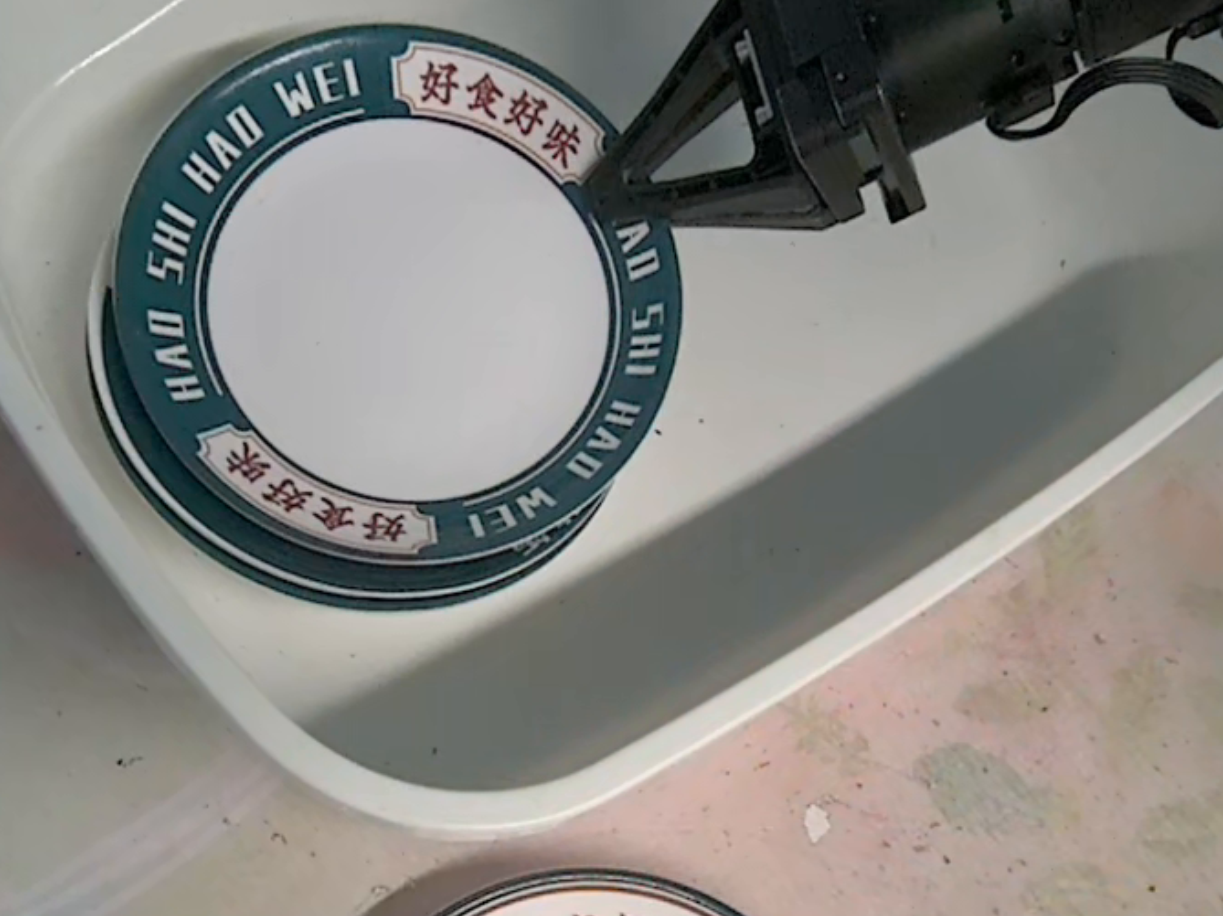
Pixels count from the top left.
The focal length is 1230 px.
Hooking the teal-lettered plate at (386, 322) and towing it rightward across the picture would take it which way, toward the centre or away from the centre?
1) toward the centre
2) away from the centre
1) toward the centre
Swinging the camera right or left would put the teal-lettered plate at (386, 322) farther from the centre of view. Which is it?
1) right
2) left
1) right
